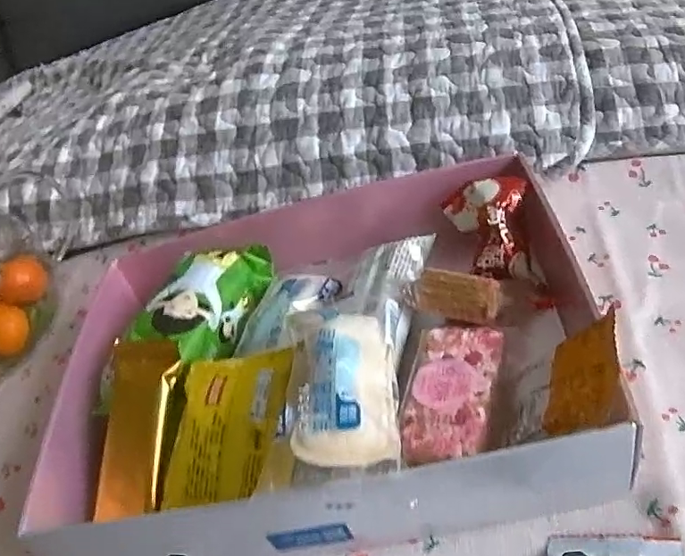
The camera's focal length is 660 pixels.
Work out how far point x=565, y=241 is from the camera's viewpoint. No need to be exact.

approximately 288 millimeters

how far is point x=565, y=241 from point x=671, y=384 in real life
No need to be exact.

approximately 79 millimeters

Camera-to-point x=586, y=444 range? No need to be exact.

approximately 210 millimeters

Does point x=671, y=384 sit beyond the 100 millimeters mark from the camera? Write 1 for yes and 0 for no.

1

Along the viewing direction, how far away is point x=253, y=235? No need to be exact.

approximately 385 millimeters

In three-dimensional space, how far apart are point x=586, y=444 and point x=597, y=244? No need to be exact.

approximately 170 millimeters

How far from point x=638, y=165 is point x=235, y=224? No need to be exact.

approximately 242 millimeters

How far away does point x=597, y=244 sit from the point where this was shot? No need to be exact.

approximately 351 millimeters

